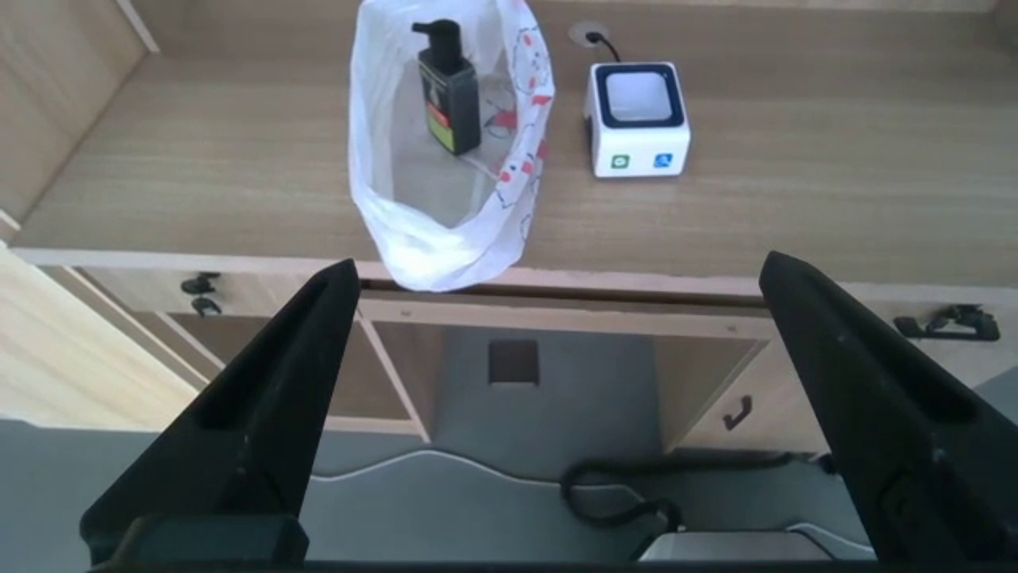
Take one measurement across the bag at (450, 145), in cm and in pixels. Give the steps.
Physical size ≈ 17.5 cm
Edge pixels: (349, 145), (543, 145)
Size in the image = 543 - 349 = 194 px
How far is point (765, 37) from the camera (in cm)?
69.8
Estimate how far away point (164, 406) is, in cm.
94.8
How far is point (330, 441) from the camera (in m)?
1.13
